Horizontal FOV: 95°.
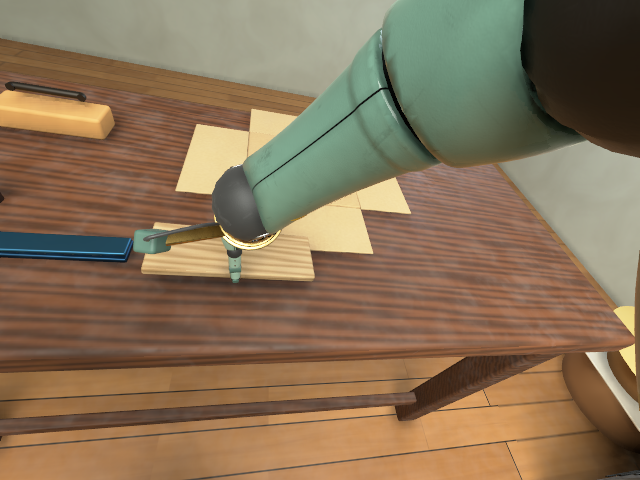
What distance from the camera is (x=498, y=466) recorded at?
1.06m

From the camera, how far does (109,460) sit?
842 millimetres

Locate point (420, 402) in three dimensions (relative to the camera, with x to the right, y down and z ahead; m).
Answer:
(0.328, 0.531, 0.957)

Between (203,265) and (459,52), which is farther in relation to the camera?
(203,265)

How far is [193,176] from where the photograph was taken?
0.52 m

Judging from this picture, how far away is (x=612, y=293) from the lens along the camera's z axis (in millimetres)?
1828

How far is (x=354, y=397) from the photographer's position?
896 mm

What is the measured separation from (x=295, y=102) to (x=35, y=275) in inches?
102.96

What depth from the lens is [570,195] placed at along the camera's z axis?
210.6 centimetres

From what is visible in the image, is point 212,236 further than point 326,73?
No

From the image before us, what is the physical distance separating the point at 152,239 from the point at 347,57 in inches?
112.34

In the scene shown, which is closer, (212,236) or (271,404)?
(212,236)

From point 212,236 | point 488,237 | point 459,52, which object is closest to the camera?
point 459,52

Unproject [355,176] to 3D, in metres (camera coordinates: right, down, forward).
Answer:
(0.015, -0.028, 0.127)

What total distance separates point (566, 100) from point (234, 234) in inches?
7.24

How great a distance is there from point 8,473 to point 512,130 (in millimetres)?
1303

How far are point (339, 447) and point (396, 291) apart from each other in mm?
818

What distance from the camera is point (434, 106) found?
0.08 meters

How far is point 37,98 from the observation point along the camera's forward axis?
19.96 inches

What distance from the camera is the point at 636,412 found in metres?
1.13

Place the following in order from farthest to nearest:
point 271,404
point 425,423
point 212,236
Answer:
point 425,423 → point 271,404 → point 212,236

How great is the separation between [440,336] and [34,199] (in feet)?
2.02

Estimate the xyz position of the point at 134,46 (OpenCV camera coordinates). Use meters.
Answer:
(-1.478, -1.542, 2.336)
